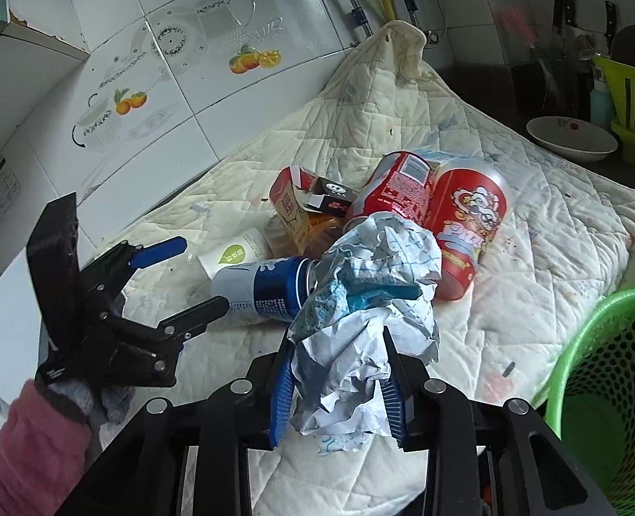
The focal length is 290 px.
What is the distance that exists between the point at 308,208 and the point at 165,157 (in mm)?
369

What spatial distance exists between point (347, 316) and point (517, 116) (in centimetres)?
68.1

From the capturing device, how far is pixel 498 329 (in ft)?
0.62

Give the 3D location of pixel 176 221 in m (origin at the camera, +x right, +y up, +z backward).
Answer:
(-0.268, 0.069, -0.489)

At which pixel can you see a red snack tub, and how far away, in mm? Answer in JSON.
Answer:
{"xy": [469, 221], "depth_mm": 208}

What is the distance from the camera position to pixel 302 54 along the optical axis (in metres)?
0.46

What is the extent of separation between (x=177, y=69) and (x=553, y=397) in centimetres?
69.2

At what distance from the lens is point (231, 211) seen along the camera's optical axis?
51.7 cm

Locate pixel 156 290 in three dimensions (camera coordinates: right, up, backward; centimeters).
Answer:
(-30.1, -5.9, -46.8)

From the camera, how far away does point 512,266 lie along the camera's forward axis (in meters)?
0.22

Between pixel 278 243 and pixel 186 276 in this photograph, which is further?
pixel 186 276

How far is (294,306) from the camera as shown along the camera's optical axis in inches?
9.34

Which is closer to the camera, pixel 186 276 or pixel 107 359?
pixel 107 359

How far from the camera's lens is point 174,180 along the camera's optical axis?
49.2 centimetres

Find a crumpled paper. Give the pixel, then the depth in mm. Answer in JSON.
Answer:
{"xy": [372, 281], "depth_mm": 109}

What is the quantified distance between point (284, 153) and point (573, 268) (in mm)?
491

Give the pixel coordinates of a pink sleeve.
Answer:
(25, 447)

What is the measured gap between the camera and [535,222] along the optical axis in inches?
9.64

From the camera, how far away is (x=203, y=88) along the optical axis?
1.411ft

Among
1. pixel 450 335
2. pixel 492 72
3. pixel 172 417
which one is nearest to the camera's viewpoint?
pixel 172 417

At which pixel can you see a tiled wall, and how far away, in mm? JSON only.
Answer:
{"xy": [173, 64], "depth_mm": 382}
